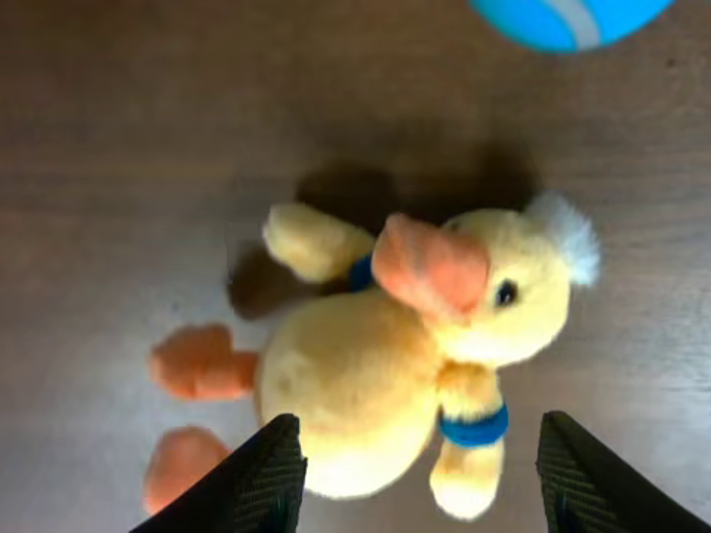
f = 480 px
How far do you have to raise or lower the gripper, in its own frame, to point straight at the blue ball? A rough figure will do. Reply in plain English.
On the wrist cam picture, the blue ball is away from where the fingers aim, vertically, by 7 centimetres up.

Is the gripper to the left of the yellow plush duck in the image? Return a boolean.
false

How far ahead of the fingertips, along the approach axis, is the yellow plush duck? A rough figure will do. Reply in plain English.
For the fingertips to be even with the yellow plush duck, the arm must advance 4 centimetres.

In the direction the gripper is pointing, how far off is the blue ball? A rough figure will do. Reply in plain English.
Along the tool axis, the blue ball sits beyond the tool tip by 5 centimetres.

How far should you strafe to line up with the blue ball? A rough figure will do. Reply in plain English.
For the fingers to line up with the blue ball, the hand should shift 3 centimetres to the right.

